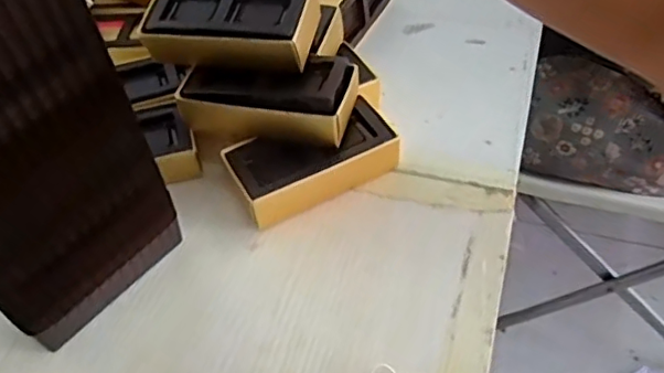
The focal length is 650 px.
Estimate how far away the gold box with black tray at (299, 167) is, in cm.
46.4
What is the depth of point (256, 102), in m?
0.44
